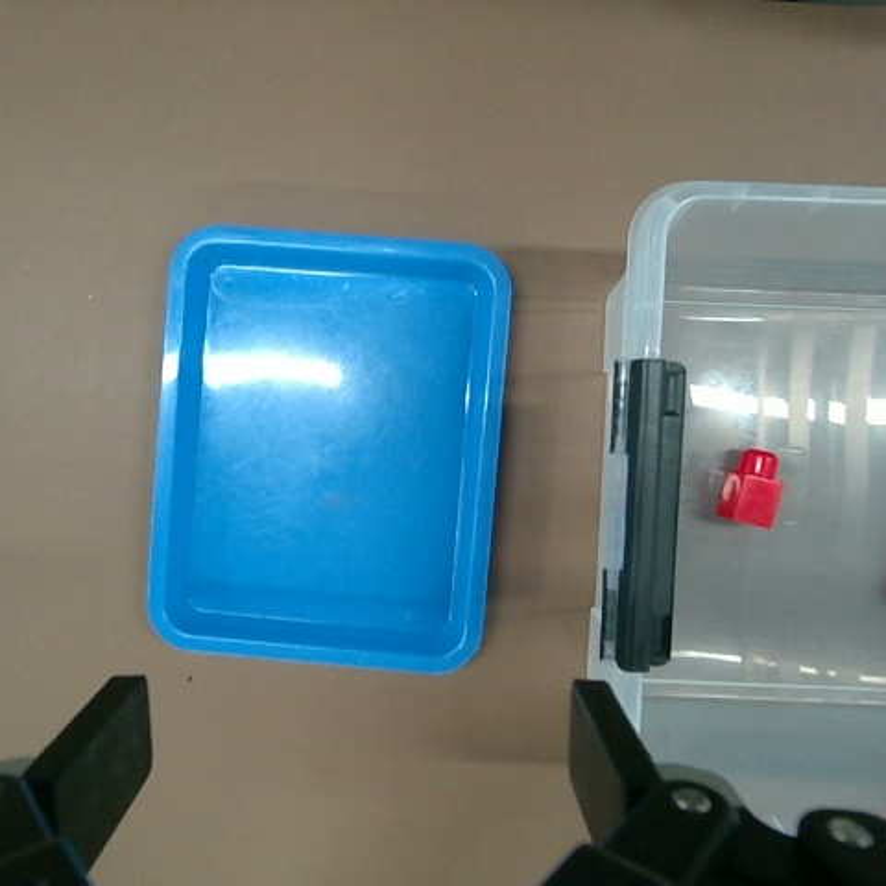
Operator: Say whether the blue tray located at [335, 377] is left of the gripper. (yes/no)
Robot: Yes
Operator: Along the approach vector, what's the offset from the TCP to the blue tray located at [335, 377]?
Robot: Approximately 42.2 cm
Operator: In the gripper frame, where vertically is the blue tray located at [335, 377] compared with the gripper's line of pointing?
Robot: Up: 8.5 cm
